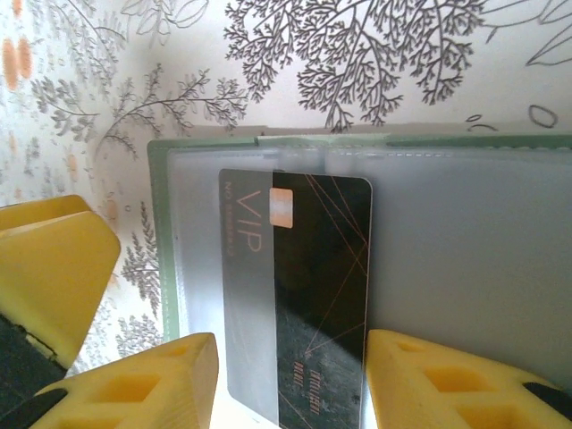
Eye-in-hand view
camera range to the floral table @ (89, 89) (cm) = 19.3
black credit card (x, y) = (314, 258)
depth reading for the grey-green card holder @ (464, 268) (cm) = 7.7
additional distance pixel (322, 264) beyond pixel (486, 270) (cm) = 2.1
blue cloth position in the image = no blue cloth in view
